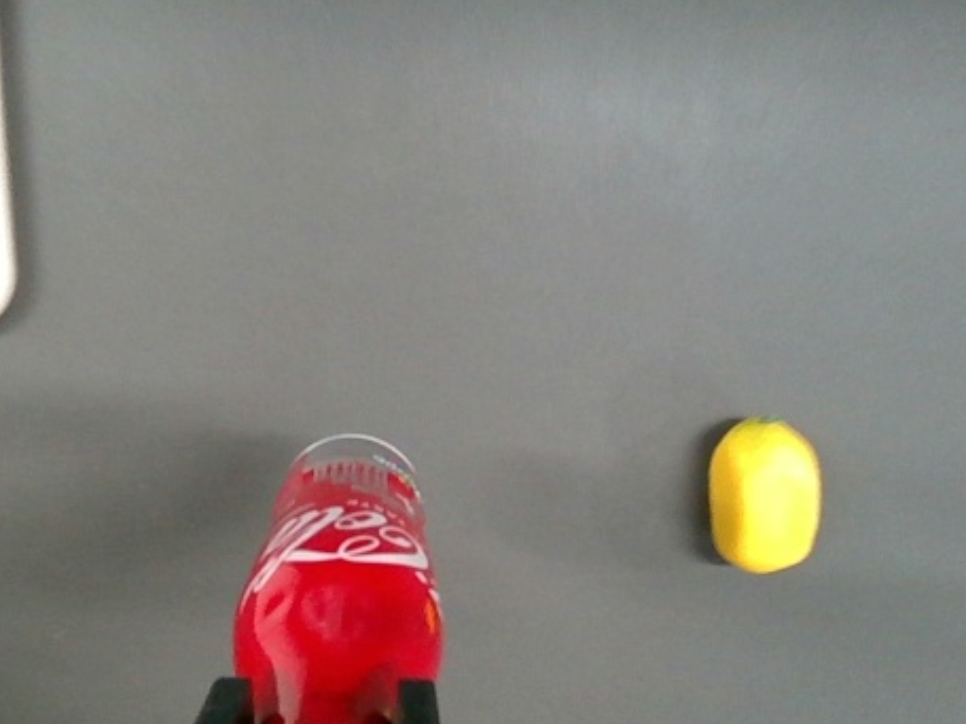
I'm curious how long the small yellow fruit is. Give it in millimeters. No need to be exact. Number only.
81
